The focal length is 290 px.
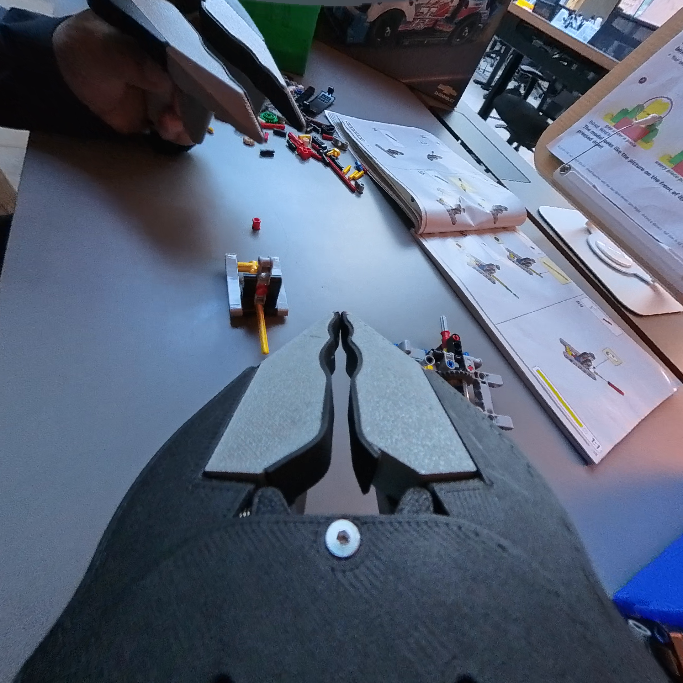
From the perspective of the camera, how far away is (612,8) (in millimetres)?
3777

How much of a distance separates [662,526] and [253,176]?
1.504 feet

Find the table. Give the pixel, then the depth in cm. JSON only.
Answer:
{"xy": [111, 332], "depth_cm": 17.2}

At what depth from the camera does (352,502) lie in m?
0.16

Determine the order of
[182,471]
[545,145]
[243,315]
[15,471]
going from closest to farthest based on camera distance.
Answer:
[182,471] → [15,471] → [243,315] → [545,145]

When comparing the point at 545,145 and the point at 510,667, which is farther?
the point at 545,145

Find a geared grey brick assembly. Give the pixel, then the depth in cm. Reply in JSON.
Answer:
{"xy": [462, 374], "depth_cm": 19.8}

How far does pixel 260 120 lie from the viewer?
35.0 cm

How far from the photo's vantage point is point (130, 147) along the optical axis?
262 mm

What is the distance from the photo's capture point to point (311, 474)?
72 mm

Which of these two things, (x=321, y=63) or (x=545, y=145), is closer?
(x=545, y=145)

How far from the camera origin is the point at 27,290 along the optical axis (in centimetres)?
17.0

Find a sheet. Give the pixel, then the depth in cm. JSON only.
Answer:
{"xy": [628, 148], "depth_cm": 34.5}

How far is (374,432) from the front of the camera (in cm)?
7.4

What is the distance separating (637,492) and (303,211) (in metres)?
0.37

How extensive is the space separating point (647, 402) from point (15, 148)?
1.88 meters

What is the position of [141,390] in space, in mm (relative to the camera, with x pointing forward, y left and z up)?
(160, 112, -27)

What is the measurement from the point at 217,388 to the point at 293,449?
4.79 inches

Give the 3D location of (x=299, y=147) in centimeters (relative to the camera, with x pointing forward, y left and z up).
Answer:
(33.9, 4.9, 23.0)

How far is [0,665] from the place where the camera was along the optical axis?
0.330 feet

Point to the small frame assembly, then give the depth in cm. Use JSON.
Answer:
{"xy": [257, 286], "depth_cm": 18.7}
